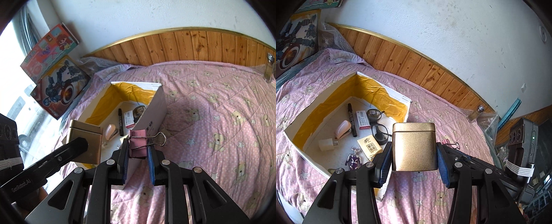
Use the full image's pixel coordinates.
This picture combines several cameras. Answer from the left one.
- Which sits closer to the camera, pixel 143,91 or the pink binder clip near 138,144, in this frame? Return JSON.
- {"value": "pink binder clip near 138,144"}
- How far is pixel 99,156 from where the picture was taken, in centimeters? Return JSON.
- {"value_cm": 11.9}
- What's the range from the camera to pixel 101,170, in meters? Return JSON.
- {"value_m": 0.068}
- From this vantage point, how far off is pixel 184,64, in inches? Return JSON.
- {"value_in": 21.4}
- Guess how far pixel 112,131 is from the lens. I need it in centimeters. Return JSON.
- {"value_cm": 36.2}
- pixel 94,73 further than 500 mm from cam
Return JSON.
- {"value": true}
